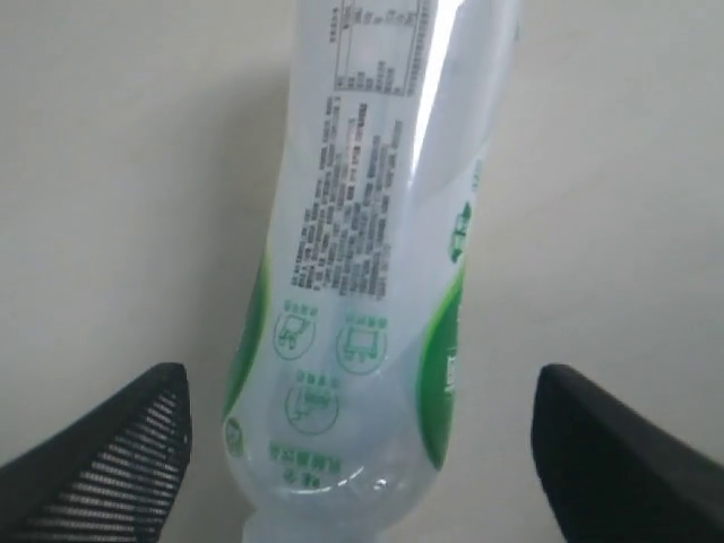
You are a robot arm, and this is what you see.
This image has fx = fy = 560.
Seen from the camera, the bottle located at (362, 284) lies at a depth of thirteen centimetres.
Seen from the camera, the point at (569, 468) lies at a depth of ten centimetres.
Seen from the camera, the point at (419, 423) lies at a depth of thirteen centimetres.
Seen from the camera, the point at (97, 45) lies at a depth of twenty-three centimetres.
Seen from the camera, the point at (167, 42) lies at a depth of twenty-two centimetres.
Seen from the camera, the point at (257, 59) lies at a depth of twenty-one centimetres.
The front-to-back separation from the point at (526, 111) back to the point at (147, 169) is four centimetres.
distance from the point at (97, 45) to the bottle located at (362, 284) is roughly seventeen centimetres
